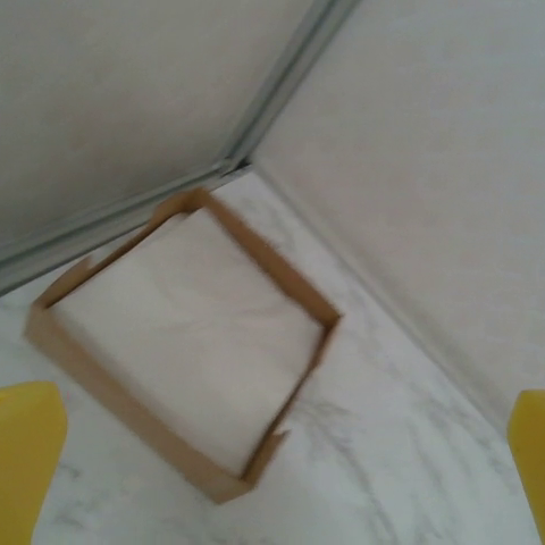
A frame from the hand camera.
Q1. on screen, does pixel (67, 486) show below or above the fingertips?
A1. below

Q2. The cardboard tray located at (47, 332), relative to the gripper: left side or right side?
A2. left

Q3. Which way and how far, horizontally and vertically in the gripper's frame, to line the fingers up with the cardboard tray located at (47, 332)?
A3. left 0.175 m, down 0.123 m

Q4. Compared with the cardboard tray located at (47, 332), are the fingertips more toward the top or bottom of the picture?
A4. bottom

